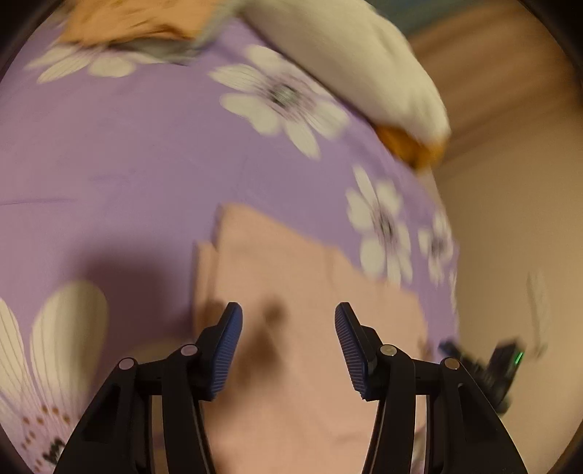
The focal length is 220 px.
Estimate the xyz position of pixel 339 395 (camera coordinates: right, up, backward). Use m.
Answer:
(0.043, -0.128, -0.166)

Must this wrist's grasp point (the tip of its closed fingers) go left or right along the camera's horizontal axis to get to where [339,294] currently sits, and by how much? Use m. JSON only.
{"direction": "right", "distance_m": 0.047}

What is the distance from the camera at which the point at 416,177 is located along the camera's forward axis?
45.1 cm

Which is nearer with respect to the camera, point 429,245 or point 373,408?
point 373,408

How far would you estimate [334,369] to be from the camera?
0.174m

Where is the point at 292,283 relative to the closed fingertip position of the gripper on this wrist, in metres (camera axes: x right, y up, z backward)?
(0.001, 0.009, -0.047)

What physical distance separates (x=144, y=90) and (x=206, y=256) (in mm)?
182

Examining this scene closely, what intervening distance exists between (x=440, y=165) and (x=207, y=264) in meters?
1.595

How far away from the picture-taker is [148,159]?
5.22 inches

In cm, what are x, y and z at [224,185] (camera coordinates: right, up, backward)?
(-5.3, 5.3, -17.1)

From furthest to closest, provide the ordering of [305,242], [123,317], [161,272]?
[305,242] > [161,272] > [123,317]

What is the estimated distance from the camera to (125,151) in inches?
4.73

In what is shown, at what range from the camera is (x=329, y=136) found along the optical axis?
33.4 cm

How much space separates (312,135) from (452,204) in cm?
135.3

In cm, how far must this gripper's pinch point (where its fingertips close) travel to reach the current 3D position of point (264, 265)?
4.6

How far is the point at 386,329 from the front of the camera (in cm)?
25.3

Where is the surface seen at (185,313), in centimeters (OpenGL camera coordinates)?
(-6.2, -3.7, -12.0)

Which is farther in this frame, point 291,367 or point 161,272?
point 291,367

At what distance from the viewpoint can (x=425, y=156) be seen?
429mm

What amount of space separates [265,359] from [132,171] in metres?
0.159

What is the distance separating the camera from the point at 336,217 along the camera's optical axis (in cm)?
26.6

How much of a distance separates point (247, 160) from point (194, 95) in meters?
0.102

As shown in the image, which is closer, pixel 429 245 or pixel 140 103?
pixel 140 103

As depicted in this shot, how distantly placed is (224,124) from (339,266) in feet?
0.618

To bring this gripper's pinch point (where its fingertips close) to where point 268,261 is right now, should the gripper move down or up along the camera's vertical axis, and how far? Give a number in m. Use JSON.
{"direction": "up", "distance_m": 0.026}

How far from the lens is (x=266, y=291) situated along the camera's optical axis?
0.158m

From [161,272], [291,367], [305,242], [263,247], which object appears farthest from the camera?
[305,242]
